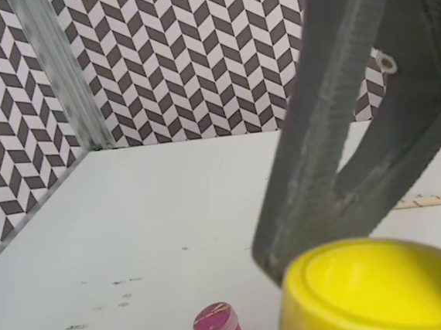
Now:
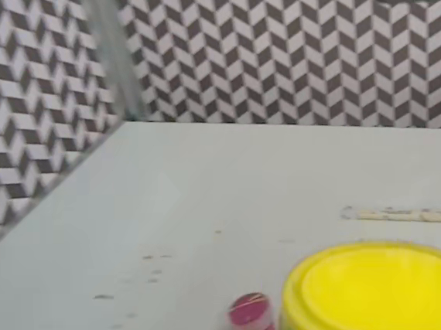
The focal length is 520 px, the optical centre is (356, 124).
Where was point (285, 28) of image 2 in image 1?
[235, 37]
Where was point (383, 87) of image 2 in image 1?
hidden
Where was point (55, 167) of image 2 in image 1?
[22, 206]
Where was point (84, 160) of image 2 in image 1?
[51, 195]
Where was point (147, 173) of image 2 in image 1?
[115, 200]
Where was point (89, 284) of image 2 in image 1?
[63, 316]
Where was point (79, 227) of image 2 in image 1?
[50, 262]
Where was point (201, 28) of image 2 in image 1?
[154, 49]
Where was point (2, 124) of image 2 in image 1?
out of view
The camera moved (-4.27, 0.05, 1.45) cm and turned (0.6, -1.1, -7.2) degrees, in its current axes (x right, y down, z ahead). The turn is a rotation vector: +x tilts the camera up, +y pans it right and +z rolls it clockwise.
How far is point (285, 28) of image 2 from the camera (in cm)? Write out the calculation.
In image 1: (235, 37)
Lens distortion: small, but non-square pixels can throw off triangulation
Depth by eye: about 72.0 cm
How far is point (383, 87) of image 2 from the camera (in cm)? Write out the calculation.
In image 1: hidden, so can't triangulate
Depth by eye: about 73.6 cm
